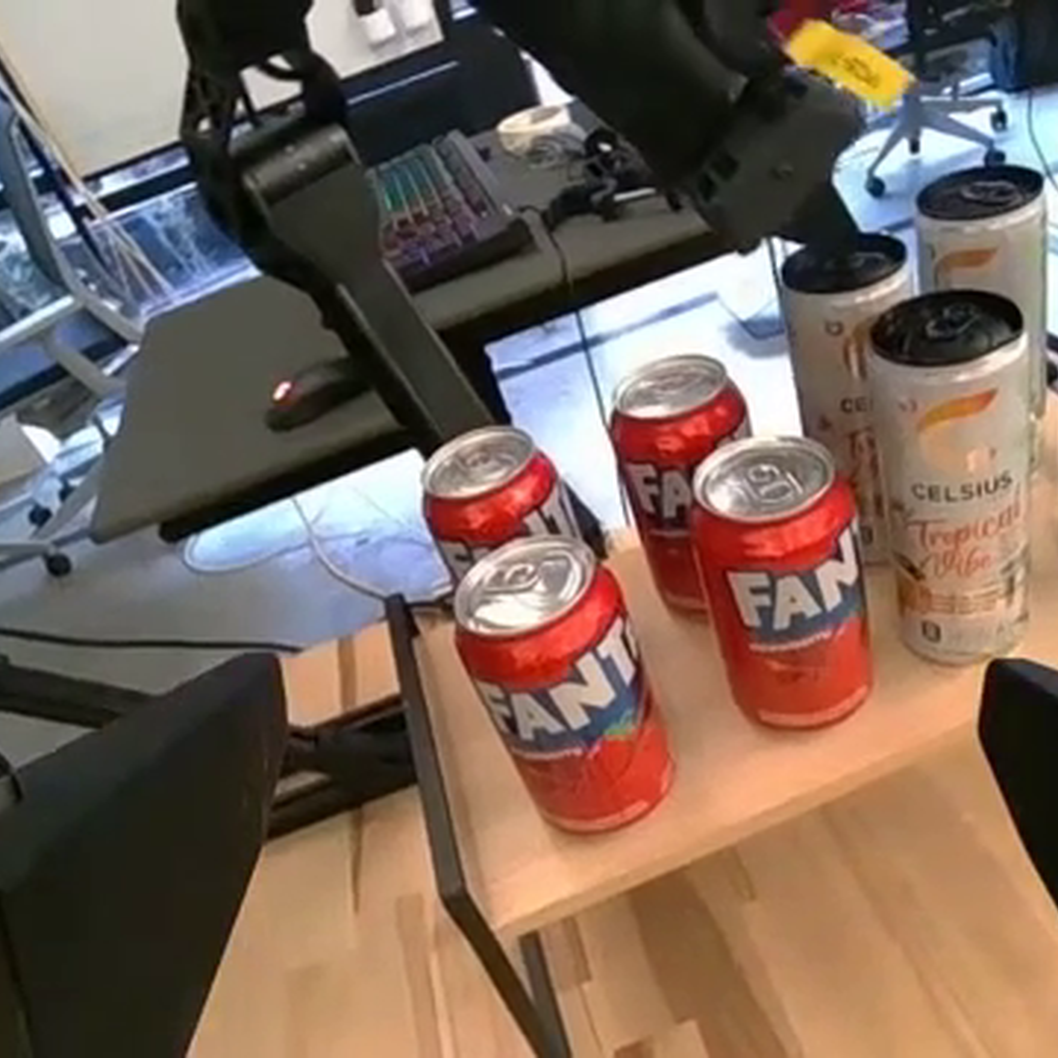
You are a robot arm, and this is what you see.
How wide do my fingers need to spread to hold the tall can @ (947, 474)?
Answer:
Roughly 5.6 centimeters.
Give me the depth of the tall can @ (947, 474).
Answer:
Roughly 35.8 centimeters.
